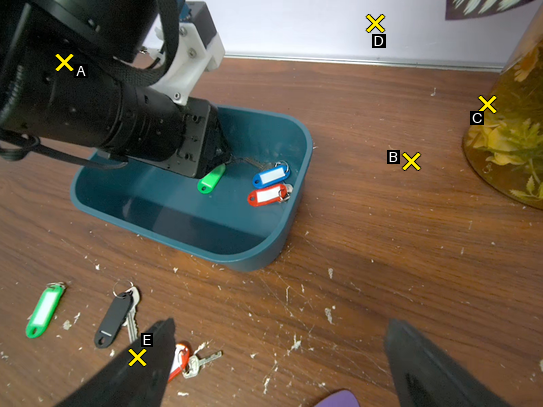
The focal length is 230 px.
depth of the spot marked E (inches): 3.0
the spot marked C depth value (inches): 9.7
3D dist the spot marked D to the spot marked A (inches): 16.5
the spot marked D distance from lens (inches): 14.4
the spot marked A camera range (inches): 4.8
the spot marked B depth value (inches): 11.5
